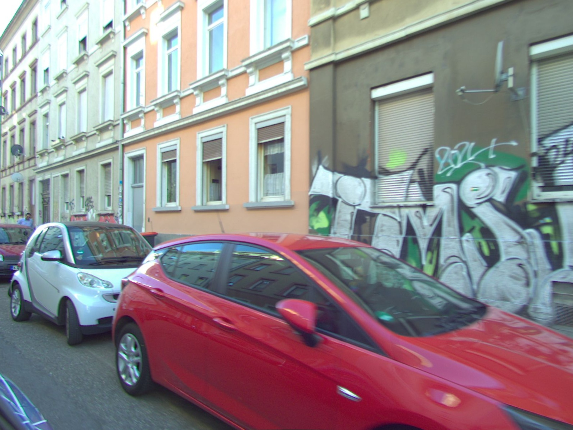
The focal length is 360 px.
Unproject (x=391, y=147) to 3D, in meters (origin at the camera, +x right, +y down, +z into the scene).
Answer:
(1.86, -1.15, 6.28)

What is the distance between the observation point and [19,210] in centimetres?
2336

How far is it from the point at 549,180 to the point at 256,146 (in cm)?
569

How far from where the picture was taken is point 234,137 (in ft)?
29.3

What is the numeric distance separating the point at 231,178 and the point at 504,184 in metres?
5.95

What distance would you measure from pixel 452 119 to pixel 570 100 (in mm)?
1433

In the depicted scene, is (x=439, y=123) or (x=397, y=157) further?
(x=397, y=157)

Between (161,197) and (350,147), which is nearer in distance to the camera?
(350,147)

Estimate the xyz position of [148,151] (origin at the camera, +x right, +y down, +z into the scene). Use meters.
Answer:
(-4.51, -2.02, 11.81)

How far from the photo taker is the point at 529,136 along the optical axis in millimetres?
4699

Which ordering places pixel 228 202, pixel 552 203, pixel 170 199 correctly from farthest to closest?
pixel 170 199, pixel 228 202, pixel 552 203

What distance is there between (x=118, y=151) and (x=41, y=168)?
944cm

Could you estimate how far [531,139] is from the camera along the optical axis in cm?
467

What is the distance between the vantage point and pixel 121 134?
12980 millimetres

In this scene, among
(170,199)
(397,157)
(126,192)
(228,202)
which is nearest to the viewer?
(397,157)

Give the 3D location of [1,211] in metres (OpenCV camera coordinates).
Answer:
(-20.92, -0.26, 26.74)

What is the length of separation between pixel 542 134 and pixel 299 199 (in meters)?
4.21

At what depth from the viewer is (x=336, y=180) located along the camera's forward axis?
6813mm

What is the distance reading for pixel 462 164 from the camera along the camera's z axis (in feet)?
17.3

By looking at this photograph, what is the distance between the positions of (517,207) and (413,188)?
5.19 feet

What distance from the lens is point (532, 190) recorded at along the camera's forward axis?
4.67 metres

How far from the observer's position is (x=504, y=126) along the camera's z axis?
4930 mm

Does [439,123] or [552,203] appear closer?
[552,203]
